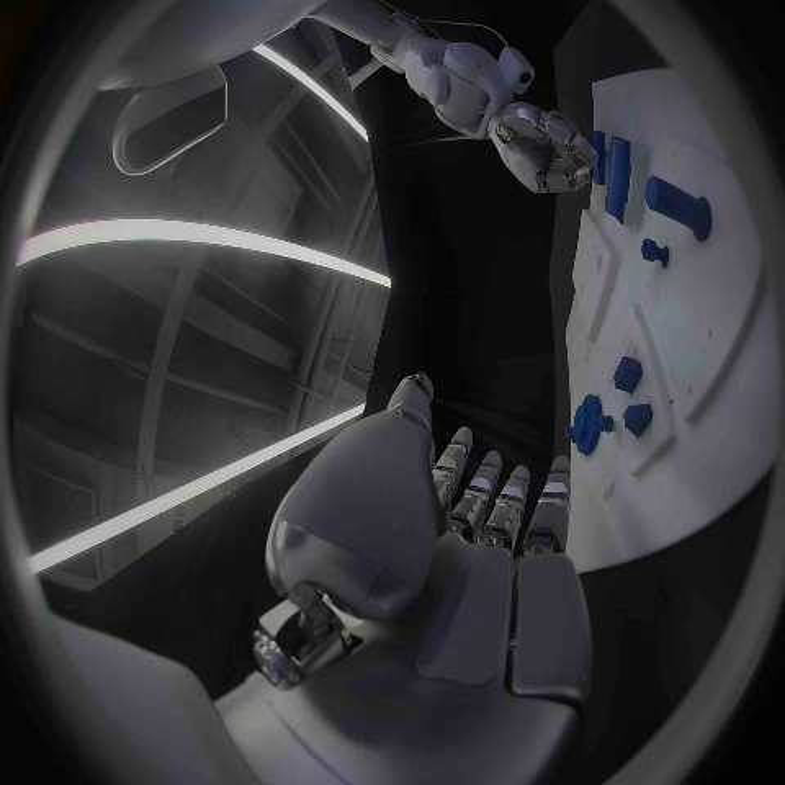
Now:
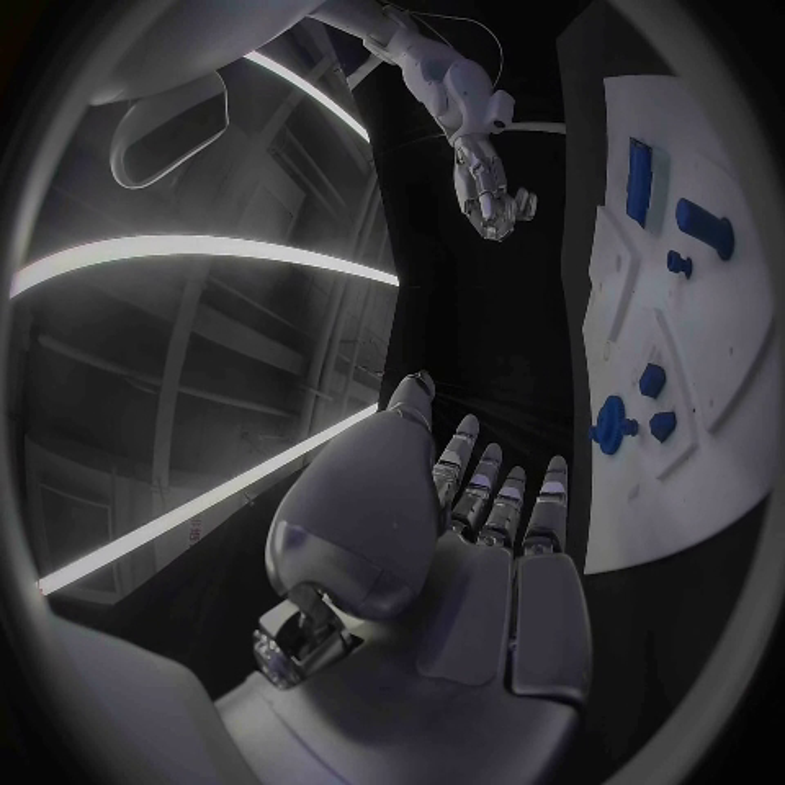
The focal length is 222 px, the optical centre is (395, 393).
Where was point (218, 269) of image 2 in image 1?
[212, 258]
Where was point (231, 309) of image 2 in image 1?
[223, 300]
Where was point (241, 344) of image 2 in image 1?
[231, 335]
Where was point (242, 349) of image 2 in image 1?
[233, 340]
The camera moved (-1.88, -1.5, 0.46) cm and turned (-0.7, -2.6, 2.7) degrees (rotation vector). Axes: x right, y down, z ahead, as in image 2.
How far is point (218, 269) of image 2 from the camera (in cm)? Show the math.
Match in image 1: (212, 258)
Lens distortion: too large to triangulate
Estimated depth ≈ 149.8 cm
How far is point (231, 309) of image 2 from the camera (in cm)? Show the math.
Match in image 1: (223, 300)
Lens distortion: too large to triangulate
Estimated depth ≈ 168.3 cm
